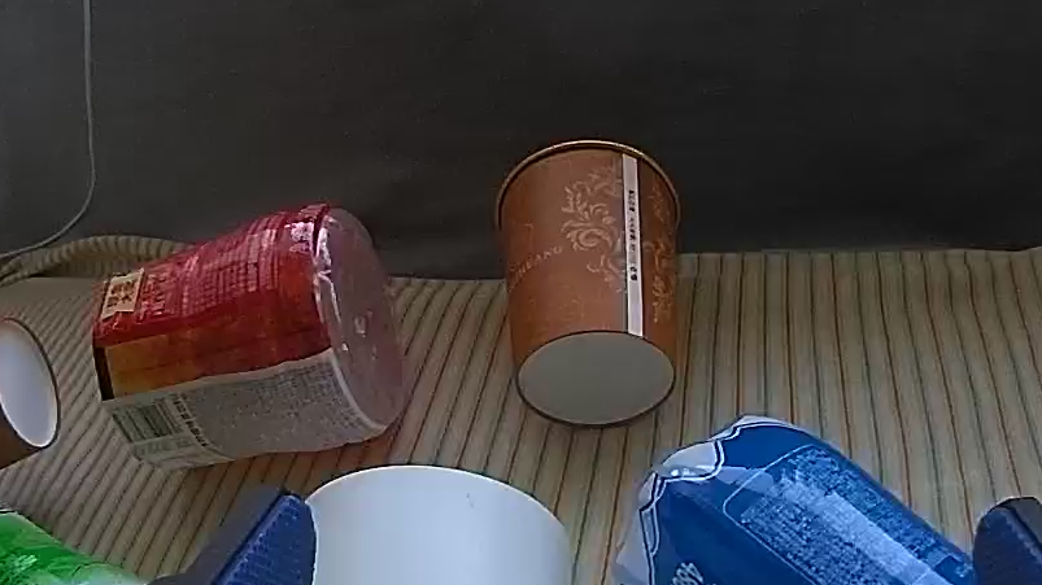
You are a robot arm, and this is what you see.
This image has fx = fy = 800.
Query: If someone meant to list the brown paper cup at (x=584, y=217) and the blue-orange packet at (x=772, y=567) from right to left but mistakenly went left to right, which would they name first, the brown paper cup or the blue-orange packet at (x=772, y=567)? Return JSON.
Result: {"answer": "the brown paper cup"}
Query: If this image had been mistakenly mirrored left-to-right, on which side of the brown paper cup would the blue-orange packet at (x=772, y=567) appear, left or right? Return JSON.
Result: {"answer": "left"}
